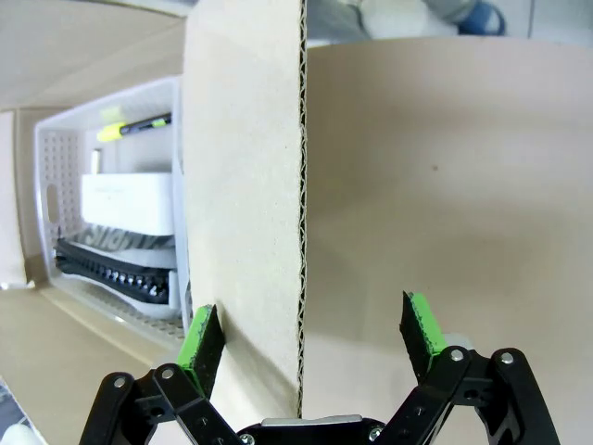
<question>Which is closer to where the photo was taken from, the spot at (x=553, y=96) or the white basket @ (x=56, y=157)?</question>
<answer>the spot at (x=553, y=96)</answer>
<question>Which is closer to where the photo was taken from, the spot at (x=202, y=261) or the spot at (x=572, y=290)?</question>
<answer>the spot at (x=202, y=261)</answer>
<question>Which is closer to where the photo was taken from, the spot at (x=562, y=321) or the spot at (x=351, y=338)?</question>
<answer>the spot at (x=562, y=321)</answer>
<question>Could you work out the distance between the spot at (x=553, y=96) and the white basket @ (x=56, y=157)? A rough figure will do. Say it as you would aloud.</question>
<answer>fifty-seven centimetres</answer>
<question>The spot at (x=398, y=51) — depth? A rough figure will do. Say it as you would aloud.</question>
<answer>twenty-two centimetres</answer>
